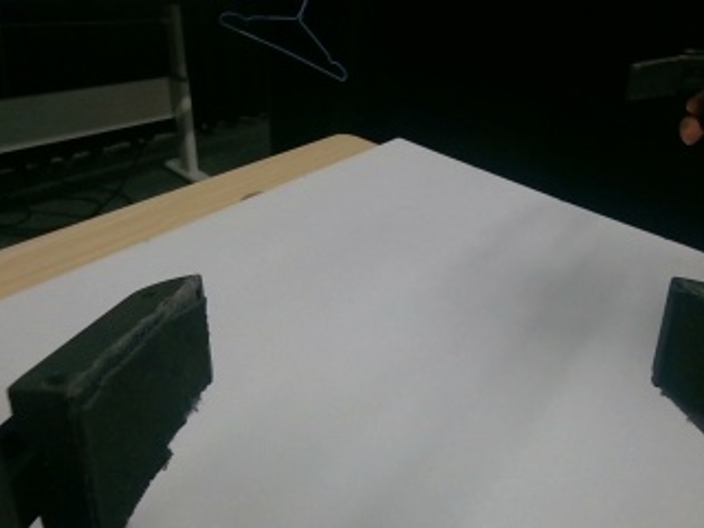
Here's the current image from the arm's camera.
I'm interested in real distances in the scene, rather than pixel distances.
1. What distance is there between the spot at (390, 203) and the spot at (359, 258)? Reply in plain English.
Around 4.5 inches, point to point.
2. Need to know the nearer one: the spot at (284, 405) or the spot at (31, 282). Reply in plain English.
the spot at (284, 405)
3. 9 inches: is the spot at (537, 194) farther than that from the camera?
yes
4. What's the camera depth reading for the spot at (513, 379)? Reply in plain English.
Maybe 13.4 inches.
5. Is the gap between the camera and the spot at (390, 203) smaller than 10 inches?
no
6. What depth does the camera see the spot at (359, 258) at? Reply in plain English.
The spot at (359, 258) sits about 17.6 inches away.
